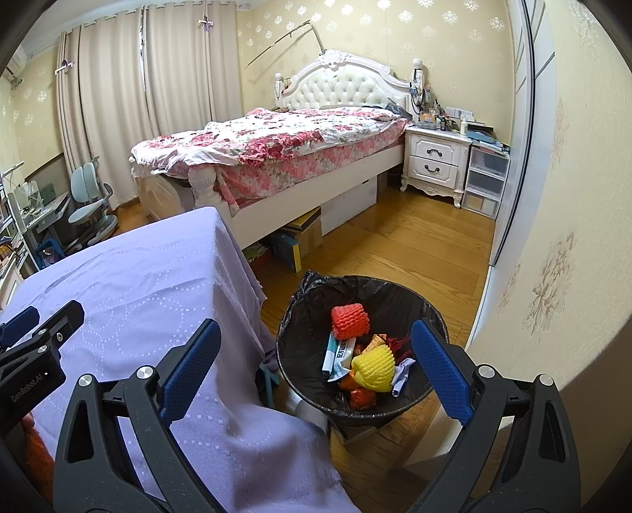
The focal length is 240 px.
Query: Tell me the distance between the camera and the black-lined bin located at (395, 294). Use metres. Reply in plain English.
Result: By my estimate, the black-lined bin located at (395, 294) is 0.427 m from the camera.
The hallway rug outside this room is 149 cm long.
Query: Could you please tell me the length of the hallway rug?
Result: 149 cm
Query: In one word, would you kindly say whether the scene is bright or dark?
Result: Bright
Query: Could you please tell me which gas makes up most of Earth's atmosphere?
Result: Nitrogen
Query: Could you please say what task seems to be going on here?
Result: Putting items into a bin
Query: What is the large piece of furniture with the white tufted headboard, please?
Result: A bed
